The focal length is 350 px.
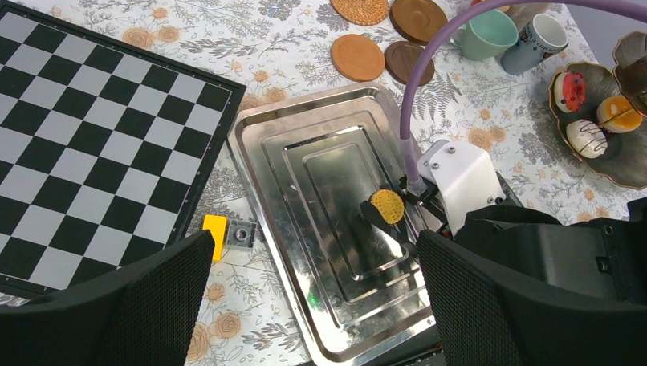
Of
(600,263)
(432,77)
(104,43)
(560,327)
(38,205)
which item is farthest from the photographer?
(432,77)

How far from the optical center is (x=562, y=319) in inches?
2.49

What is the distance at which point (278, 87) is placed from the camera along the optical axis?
503 millimetres

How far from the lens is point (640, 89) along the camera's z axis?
1.571 feet

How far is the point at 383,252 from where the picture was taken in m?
0.451

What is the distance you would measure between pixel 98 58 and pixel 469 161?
1.478ft

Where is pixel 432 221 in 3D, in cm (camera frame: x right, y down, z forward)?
(14.7, 5.3, 46.8)

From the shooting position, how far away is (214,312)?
14.91 inches

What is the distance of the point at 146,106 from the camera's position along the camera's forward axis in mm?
423

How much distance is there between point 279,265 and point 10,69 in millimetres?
388

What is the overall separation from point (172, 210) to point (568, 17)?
2.872ft

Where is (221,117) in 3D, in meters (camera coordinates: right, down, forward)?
(-0.130, -0.084, 0.442)

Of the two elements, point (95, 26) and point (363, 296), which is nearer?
point (363, 296)

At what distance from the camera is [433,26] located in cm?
61.8

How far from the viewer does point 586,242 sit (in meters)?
0.168

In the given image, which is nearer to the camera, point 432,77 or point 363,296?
point 363,296

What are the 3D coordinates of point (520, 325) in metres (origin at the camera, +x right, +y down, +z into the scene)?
(0.044, 0.032, 0.076)

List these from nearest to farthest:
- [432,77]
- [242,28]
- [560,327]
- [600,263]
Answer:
[560,327], [600,263], [242,28], [432,77]

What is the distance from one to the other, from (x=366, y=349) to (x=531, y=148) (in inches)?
17.08

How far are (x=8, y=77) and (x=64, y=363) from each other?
48.8 cm

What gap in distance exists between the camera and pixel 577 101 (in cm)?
58.6

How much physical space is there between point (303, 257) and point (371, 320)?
0.369 feet

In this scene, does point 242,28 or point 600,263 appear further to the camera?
point 242,28
